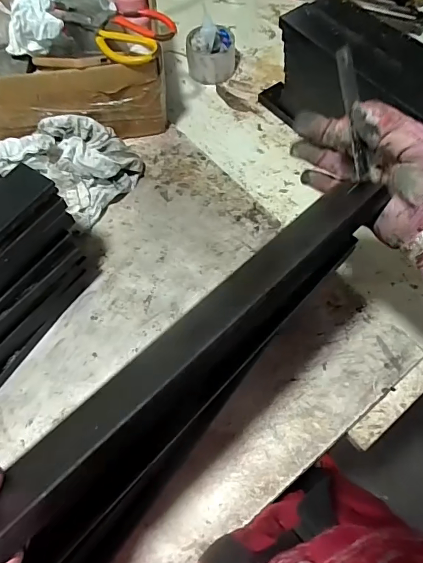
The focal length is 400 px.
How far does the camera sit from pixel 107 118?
2.017 ft

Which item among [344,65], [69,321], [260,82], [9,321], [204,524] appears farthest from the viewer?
[260,82]

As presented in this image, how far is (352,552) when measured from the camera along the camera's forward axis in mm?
213

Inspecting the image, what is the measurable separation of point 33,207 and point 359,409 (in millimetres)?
402

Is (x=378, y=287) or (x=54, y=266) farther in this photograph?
(x=378, y=287)

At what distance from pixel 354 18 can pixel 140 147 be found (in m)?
0.348

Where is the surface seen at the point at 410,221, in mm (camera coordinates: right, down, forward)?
(142, -43, 289)

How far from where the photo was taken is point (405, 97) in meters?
0.456

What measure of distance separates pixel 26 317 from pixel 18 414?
0.111 meters

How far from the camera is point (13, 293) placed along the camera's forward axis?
43.3 cm

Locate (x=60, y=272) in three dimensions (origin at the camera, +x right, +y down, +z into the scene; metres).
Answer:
(-0.173, -0.010, 0.463)

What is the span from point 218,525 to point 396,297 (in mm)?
341

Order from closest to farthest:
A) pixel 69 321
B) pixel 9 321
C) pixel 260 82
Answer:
pixel 9 321, pixel 69 321, pixel 260 82

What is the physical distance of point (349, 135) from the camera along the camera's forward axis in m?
0.296

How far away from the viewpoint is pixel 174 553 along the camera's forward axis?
1.278 feet

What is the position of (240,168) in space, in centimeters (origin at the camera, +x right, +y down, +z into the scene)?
(4.6, -17.7, 63.3)

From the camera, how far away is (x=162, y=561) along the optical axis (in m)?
0.387

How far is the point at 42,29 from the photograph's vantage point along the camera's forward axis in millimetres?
573

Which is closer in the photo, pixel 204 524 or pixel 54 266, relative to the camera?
pixel 204 524

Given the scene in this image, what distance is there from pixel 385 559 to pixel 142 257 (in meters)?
0.427

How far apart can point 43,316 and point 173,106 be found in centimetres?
43.7

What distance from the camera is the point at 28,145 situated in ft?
1.925
